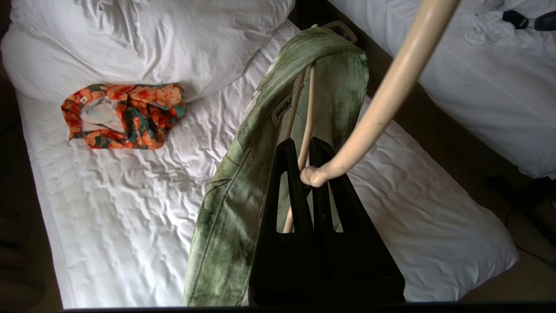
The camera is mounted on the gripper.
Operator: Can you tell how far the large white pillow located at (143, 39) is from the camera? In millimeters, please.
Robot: about 945 mm
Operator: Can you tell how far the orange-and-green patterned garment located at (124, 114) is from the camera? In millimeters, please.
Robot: about 944 mm
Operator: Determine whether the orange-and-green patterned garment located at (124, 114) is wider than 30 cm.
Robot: no
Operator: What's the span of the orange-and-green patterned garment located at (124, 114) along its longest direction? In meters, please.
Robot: about 0.45 m
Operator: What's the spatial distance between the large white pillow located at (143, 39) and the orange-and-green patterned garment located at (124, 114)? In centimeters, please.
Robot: about 27 cm
